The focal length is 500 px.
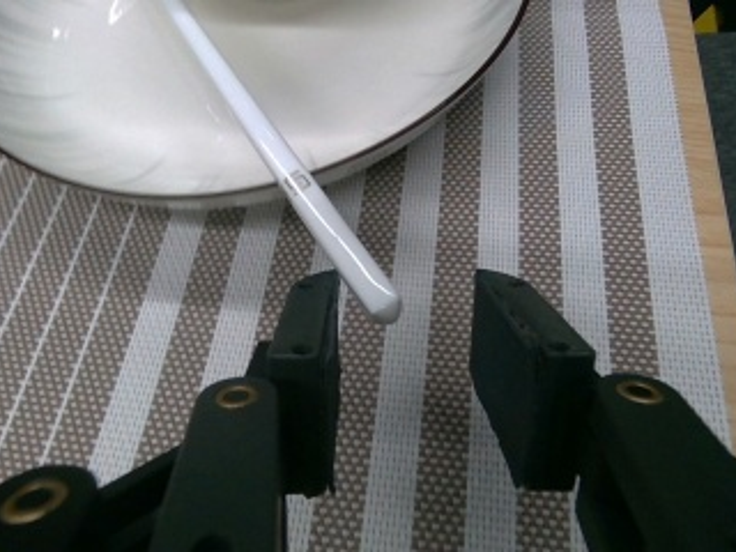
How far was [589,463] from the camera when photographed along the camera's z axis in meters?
0.069

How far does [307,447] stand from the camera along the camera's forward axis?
0.232 feet

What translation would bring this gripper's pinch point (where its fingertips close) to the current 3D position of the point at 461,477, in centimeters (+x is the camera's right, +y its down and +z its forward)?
(1.3, 4.0, 0.3)

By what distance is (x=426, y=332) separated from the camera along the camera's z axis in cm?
13.0

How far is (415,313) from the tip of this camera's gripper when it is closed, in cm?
2.1

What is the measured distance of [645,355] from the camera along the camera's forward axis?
0.125m

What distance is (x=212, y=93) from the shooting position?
0.536 feet

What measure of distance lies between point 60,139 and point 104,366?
2.74 inches

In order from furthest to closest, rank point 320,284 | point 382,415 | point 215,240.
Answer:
1. point 215,240
2. point 382,415
3. point 320,284

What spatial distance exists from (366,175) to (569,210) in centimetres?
6.0

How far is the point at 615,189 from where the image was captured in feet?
0.477

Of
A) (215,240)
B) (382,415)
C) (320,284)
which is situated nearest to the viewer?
(320,284)

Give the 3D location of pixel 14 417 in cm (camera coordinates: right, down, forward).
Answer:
(-9.1, 3.6, 12.7)

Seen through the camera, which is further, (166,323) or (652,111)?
(652,111)

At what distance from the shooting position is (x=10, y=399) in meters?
0.129

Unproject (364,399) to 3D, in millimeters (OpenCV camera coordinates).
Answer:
(-1, 31, 124)

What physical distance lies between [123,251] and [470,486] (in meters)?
0.115

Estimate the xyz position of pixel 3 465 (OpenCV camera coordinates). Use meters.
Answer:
(-0.090, 0.047, 0.122)

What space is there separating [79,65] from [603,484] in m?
0.192

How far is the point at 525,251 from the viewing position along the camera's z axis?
13.9 cm

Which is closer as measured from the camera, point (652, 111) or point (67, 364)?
point (67, 364)

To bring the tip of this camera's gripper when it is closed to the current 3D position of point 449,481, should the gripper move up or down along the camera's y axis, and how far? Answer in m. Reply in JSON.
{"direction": "down", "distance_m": 0.041}

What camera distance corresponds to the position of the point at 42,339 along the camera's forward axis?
13.6 centimetres

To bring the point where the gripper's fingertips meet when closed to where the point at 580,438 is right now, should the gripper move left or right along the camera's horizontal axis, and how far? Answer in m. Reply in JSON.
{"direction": "right", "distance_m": 0.023}

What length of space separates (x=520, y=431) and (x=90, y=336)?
116mm

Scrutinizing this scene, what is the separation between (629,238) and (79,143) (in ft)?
0.530
